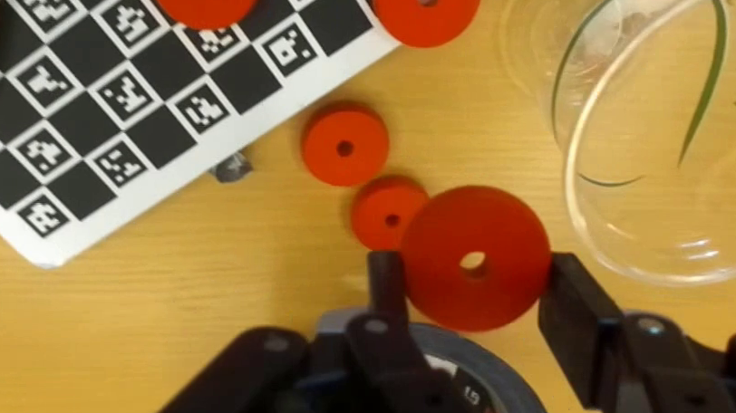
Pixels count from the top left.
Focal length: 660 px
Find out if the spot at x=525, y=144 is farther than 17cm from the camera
yes
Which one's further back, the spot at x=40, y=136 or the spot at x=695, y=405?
the spot at x=40, y=136
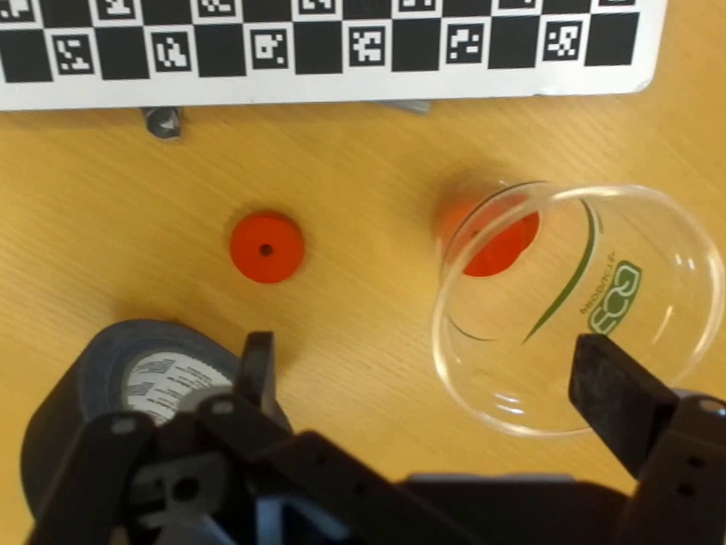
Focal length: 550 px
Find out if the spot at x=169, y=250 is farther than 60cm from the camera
no
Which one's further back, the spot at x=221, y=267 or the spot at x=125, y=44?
the spot at x=221, y=267
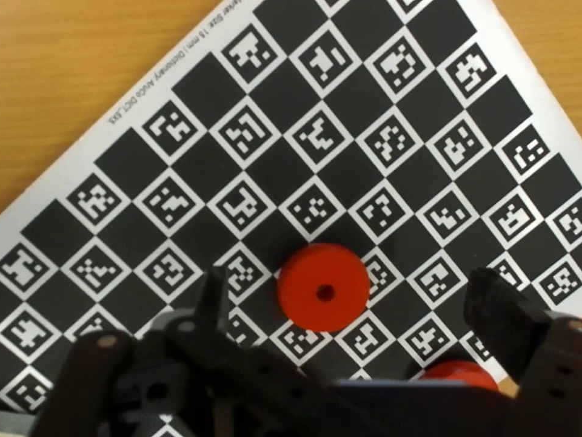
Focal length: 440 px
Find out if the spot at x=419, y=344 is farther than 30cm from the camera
no
